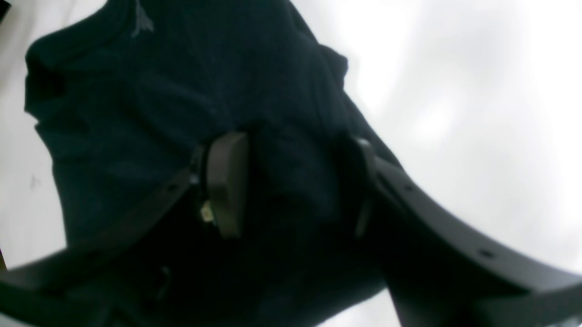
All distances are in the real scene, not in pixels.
The Euclidean distance from the point at (x=42, y=198) to the point at (x=24, y=162) measures two inches.
Measured from the camera, the point at (x=42, y=230) is nine inches away.
Seen from the camera, the point at (x=32, y=209) lies at a depth of nine inches.
The camera is separated from the point at (x=4, y=190) by ten inches.
The point at (x=24, y=162) has a depth from the camera of nine inches.
In this image, the depth of the point at (x=16, y=153) is roughly ten inches.
From the look of it, the point at (x=42, y=198) is nine inches from the camera.
The z-distance from the camera to the point at (x=38, y=14) is ten inches.
